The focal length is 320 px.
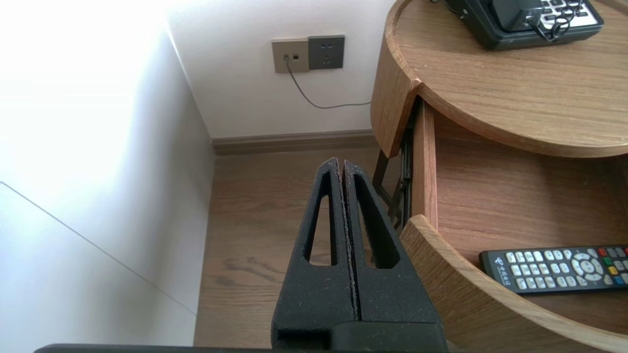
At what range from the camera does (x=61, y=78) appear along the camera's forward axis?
38.2cm

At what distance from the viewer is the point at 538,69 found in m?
0.41

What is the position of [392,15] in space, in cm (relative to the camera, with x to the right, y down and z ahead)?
(11.6, -24.8, 47.7)

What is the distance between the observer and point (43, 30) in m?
0.36

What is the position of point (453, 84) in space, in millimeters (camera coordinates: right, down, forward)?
(171, -121, 396)

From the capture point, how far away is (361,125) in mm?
1003

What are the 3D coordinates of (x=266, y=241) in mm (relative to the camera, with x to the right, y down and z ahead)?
(-130, 162, 865)

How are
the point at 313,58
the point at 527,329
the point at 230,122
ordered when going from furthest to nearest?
the point at 230,122
the point at 313,58
the point at 527,329

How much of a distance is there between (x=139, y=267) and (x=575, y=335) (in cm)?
55.6

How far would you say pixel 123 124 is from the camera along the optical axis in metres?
0.51

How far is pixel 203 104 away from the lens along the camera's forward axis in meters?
0.87

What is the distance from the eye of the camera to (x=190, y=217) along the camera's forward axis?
766 mm

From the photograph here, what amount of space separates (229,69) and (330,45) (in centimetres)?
25.4

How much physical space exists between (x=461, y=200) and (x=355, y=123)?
0.61 metres

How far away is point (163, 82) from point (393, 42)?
47.5cm

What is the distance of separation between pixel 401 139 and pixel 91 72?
1.450 ft

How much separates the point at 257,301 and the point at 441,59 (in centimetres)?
64.9

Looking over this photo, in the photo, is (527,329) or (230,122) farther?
(230,122)

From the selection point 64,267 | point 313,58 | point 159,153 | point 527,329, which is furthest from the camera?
point 313,58

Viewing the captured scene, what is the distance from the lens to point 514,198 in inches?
16.52

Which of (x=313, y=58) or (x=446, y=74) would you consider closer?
(x=446, y=74)

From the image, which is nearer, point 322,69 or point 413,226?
point 413,226

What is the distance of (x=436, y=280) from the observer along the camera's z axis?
282mm
